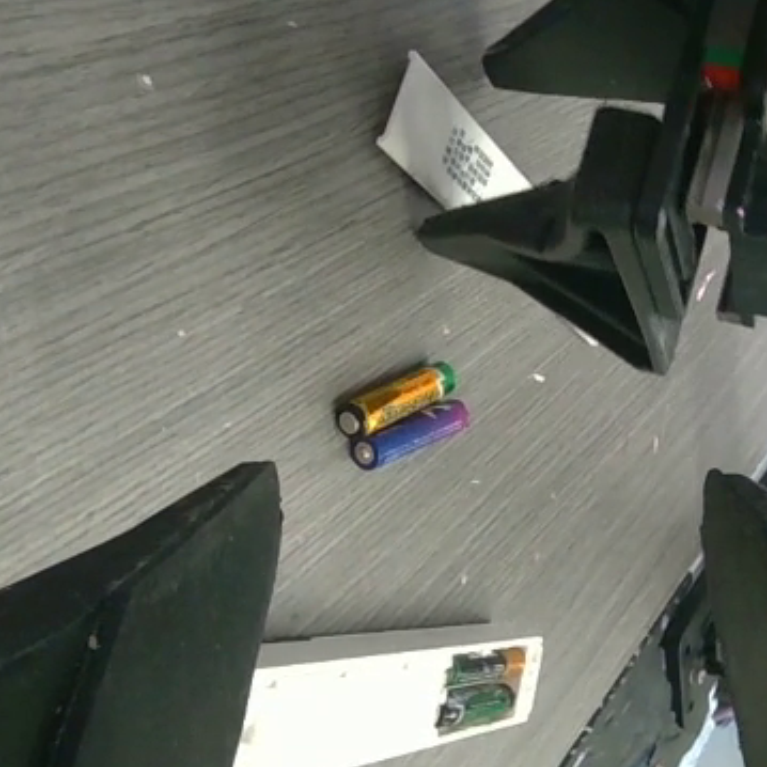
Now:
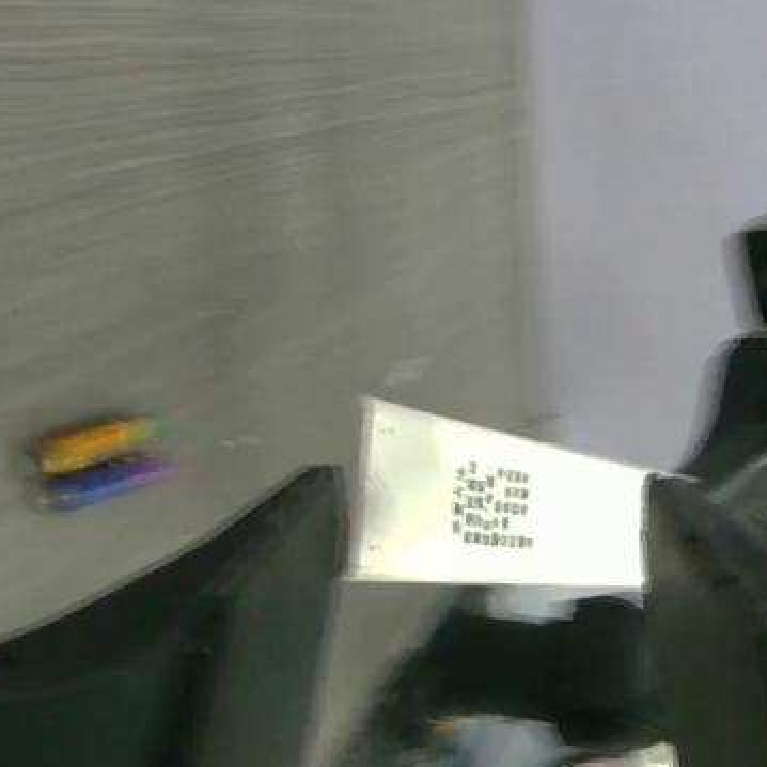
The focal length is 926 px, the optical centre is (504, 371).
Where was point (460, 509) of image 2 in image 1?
moved
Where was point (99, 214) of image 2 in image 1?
[406, 157]
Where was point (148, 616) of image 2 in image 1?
on the gripper
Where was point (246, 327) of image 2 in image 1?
hidden
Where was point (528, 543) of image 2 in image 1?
moved
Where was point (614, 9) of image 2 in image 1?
out of view
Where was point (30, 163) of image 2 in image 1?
[339, 112]
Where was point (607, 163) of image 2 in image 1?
out of view
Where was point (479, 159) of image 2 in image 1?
out of view
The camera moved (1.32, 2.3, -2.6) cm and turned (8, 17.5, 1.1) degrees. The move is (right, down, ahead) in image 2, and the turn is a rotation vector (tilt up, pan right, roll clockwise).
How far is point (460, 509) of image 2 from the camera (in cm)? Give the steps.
Match in image 1: it moved, so can't triangulate
Depth ≈ 16.7 cm
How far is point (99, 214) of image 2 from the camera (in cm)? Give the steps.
Match in image 1: (406, 157)
Lens distortion: small
Without the rotation = (406, 157) rotated by (-8, -17.5, -1.1) degrees = (103, 283)
Shift in y = 283 - 214 = 69 px
Pixels from centre = 283 - 371 = -88 px
Depth = (focal length * move down - pixels from centre * move ahead) / shift = (926 * 2.3 - (-88) * (-2.6)) / 69 = (2129.8 - 228.8) / 69 = 1901 / 69 = 27.6 cm
